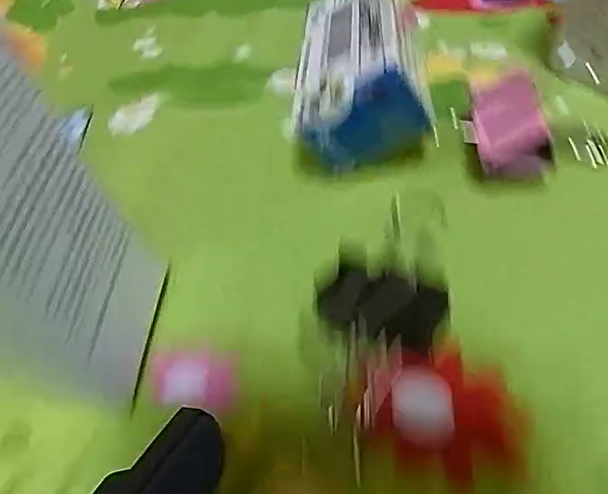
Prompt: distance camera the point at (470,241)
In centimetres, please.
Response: 13.8

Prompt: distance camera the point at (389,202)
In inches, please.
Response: 6.0

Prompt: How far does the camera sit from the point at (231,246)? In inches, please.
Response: 6.0

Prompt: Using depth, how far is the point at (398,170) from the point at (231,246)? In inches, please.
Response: 2.0

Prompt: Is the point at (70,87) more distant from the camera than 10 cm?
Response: yep

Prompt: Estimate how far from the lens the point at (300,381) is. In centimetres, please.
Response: 12.5

